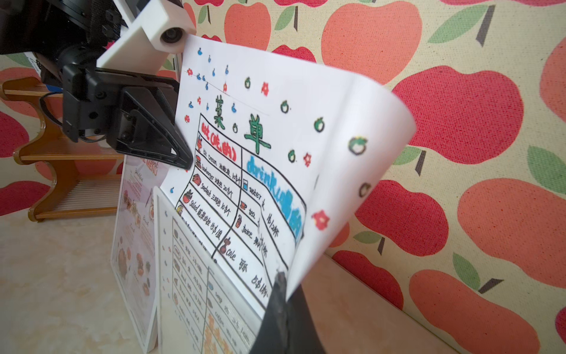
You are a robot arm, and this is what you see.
From the spot at pixel 264,198, how far is the photo menu at 135,214? Reply in plain English. The segment joining the spot at pixel 264,198 and the photo menu at 135,214 has a length of 34.8 cm.
At what distance from the camera does the spot at pixel 157,326 appear? Reply in plain English. Measured from the camera, the spot at pixel 157,326 is 31.6 cm away.
How far away from the viewer does the photo menu at 135,214 sit? Reply in plain English. The photo menu at 135,214 appears at a camera distance of 36.4 cm.
What's the camera depth reading for the spot at pixel 262,90? Reply in plain English. Seen from the camera, the spot at pixel 262,90 lies at a depth of 12.8 cm.
I need to know which is nearer the camera, the spot at pixel 159,269 or the spot at pixel 133,26. Reply in plain English. Comparing the spot at pixel 159,269 with the spot at pixel 133,26, the nearer to the camera is the spot at pixel 133,26.
